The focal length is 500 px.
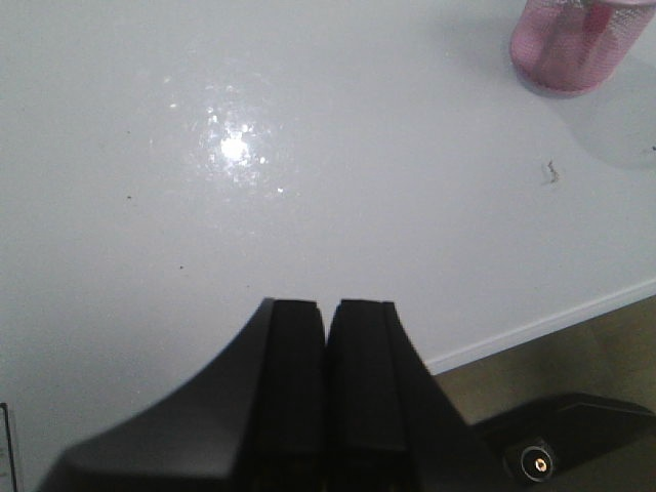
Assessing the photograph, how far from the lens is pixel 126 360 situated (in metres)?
0.345

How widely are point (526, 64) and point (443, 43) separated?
67 millimetres

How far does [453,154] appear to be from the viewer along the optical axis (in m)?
0.379

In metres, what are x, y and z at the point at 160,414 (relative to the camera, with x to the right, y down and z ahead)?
(-0.024, 0.028, 0.073)

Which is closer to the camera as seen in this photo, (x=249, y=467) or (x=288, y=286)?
(x=249, y=467)

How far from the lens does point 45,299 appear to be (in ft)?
1.188

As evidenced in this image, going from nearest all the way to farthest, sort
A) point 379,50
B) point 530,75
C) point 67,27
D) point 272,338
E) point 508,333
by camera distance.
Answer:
point 272,338 < point 508,333 < point 530,75 < point 379,50 < point 67,27

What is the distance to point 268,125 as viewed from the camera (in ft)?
1.304

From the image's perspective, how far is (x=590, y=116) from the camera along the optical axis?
381mm

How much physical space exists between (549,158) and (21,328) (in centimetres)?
39.9

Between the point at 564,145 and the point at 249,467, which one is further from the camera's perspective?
the point at 564,145

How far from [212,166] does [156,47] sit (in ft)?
0.413

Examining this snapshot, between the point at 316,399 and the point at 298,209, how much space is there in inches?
11.56

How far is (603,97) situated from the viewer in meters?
0.384

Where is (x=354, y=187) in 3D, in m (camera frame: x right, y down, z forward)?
(0.019, -0.027, 0.376)

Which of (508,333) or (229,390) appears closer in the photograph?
(229,390)

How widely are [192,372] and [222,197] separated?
127 mm

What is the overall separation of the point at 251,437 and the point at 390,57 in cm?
38.1

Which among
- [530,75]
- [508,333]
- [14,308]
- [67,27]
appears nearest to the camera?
[508,333]

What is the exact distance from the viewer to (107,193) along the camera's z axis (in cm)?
38.7

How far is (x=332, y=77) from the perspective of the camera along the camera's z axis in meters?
0.408

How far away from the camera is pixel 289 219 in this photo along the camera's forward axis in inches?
14.58

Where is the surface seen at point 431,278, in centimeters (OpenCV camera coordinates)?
(7.1, 3.8, 35.0)
